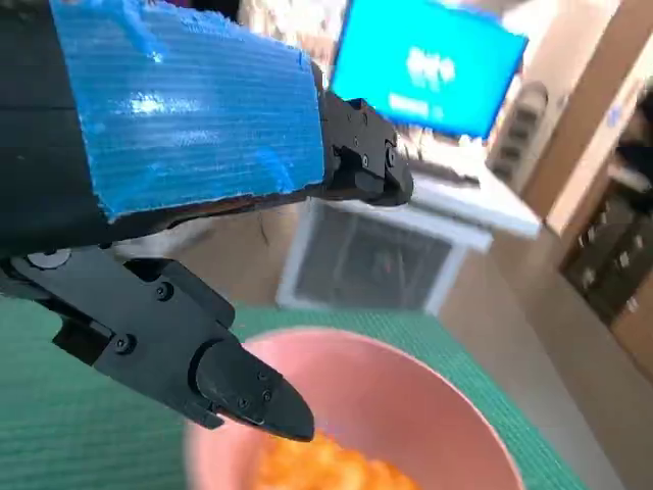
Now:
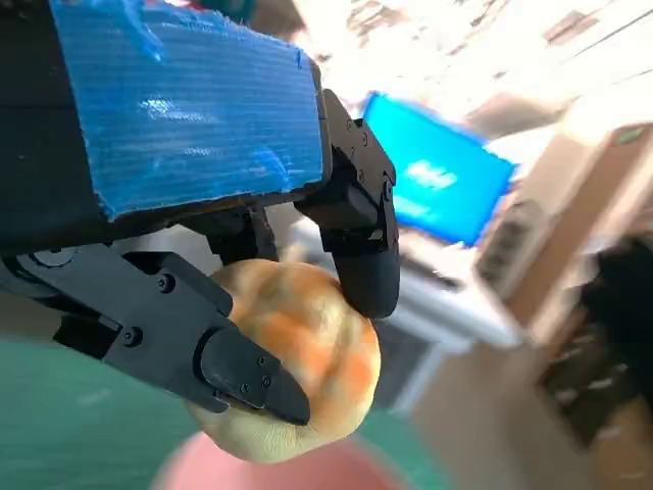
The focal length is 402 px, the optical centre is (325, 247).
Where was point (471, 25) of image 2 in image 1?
out of view
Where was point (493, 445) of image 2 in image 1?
[520, 332]
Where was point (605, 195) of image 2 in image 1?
[623, 61]
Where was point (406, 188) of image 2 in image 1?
[401, 85]
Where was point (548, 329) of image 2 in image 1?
[567, 216]
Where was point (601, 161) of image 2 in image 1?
[617, 22]
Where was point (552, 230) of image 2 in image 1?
[565, 111]
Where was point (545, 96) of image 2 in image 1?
out of view
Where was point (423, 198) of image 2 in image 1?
[426, 94]
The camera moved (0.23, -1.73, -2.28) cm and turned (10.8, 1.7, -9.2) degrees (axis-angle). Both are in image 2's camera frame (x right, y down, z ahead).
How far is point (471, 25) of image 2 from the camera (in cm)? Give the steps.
Match in image 1: out of view, so can't triangulate
Depth by eye ≈ 400.2 cm
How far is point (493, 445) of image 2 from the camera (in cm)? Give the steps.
Match in image 1: (520, 332)
Lens distortion: small
Without the rotation = (520, 332) rotated by (-10.8, -1.7, 9.2) degrees = (495, 445)
Parallax in x = 495 - 493 = 2 px, too small to triangulate
Depth by eye ≈ 193.6 cm
